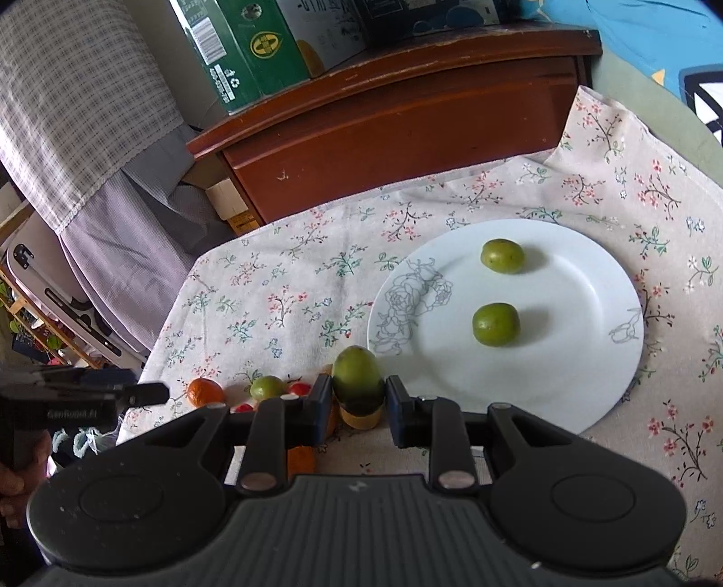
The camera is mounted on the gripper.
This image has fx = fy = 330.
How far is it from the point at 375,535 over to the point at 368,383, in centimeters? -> 9.7cm
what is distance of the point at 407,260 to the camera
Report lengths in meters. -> 0.293m
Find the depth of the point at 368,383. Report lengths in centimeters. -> 14.0cm
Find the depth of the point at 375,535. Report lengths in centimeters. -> 4.4cm
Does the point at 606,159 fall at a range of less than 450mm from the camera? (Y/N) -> Y
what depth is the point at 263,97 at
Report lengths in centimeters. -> 30.6cm
